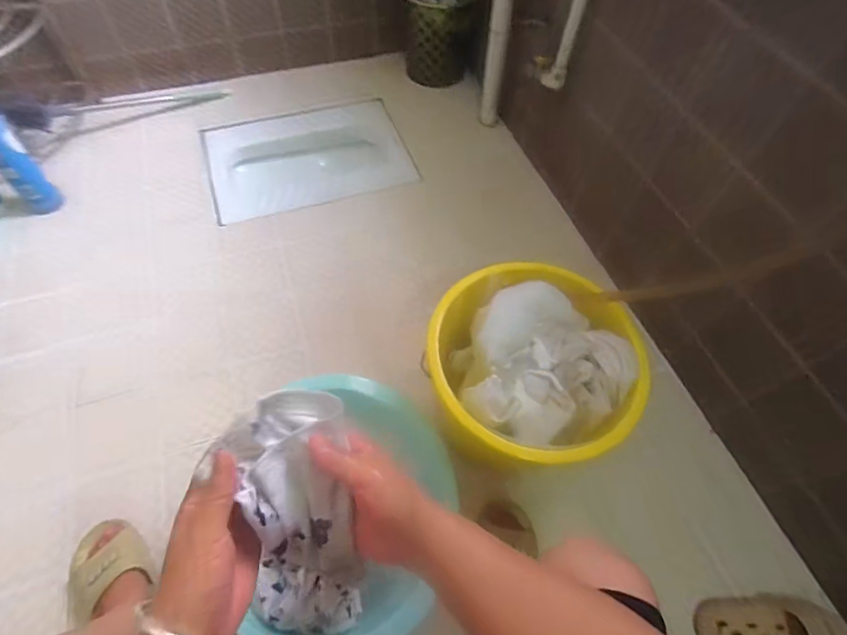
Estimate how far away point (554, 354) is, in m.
0.639
